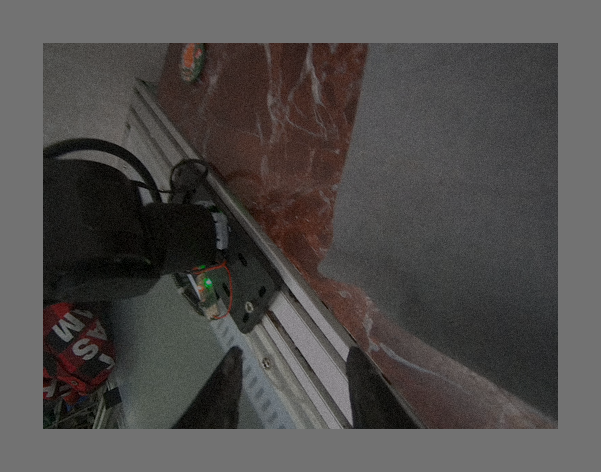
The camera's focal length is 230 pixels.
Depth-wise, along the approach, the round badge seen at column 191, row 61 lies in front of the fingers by 0.265 meters.
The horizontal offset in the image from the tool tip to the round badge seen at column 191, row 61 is 0.114 meters to the left.
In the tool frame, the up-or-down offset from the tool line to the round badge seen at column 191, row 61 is 0.128 meters up.
